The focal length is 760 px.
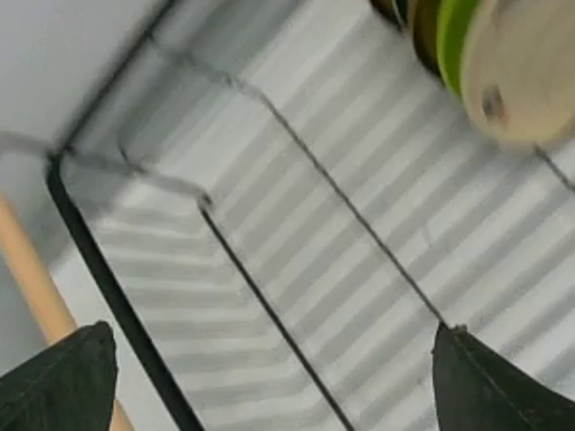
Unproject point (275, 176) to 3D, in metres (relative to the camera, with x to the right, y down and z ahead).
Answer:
(-0.009, -0.030, 0.591)

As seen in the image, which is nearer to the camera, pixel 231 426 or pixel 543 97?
pixel 543 97

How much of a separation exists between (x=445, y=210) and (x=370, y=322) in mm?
95

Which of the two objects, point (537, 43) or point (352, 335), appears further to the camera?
point (352, 335)

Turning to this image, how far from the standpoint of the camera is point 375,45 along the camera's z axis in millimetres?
556

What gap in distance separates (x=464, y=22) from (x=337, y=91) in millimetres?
191

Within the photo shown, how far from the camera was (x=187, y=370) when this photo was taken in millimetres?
615

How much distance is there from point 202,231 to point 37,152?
19.7 cm

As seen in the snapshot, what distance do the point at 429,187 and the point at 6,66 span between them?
0.35 metres

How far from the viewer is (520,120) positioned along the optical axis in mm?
441

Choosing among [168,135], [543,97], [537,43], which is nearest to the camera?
[537,43]

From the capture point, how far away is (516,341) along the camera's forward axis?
472 millimetres

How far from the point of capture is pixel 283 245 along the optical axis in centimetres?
57.9

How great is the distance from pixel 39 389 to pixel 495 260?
0.42 meters

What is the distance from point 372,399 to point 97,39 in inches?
14.56

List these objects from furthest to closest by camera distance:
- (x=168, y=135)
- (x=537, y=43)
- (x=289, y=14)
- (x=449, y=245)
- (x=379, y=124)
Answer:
1. (x=168, y=135)
2. (x=289, y=14)
3. (x=379, y=124)
4. (x=449, y=245)
5. (x=537, y=43)

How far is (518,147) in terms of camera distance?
19.24 inches

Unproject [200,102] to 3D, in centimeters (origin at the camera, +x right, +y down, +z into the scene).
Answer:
(-7.3, -9.4, 64.3)

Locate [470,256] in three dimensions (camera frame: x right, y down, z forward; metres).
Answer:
(0.121, 0.028, 0.497)

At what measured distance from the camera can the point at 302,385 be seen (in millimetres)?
554

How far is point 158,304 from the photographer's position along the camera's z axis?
0.64 m

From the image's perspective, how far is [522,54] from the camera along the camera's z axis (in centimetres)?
40.9

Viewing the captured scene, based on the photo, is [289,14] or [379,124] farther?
[289,14]
